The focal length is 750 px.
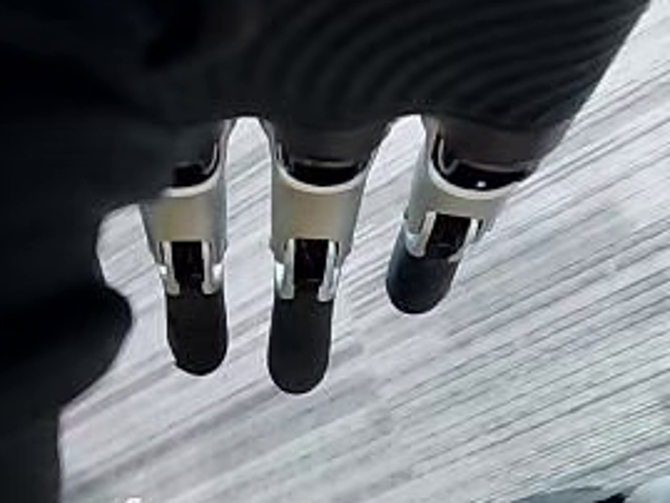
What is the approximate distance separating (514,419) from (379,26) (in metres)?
0.537

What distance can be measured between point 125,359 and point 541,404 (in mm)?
380

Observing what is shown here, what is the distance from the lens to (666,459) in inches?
20.79

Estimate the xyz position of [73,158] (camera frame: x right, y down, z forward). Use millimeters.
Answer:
(-17, -6, 50)

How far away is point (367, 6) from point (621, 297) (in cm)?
55.0

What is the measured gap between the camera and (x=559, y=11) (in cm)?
7.3

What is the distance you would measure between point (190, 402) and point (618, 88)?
0.425 metres

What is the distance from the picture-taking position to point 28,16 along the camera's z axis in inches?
1.74

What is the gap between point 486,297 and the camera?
0.605 m

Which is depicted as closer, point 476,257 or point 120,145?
point 120,145

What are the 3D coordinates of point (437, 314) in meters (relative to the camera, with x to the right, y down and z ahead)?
(0.080, 0.052, 0.614)

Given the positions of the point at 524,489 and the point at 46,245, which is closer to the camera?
the point at 46,245

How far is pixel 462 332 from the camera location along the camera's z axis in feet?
1.977

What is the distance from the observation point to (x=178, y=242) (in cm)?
14.0

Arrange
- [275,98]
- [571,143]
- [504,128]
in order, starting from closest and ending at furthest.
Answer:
[275,98], [504,128], [571,143]

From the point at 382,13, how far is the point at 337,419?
0.569m

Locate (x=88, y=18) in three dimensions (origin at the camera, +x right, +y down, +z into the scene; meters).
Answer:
(-0.015, -0.014, 0.047)

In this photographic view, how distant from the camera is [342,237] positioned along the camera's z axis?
14.9cm

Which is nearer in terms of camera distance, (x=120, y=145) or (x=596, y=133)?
(x=120, y=145)

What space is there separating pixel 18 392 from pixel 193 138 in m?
0.025

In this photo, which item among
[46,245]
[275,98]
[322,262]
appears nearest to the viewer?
[46,245]

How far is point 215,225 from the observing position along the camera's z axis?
0.463 ft

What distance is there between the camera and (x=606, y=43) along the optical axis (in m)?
0.086
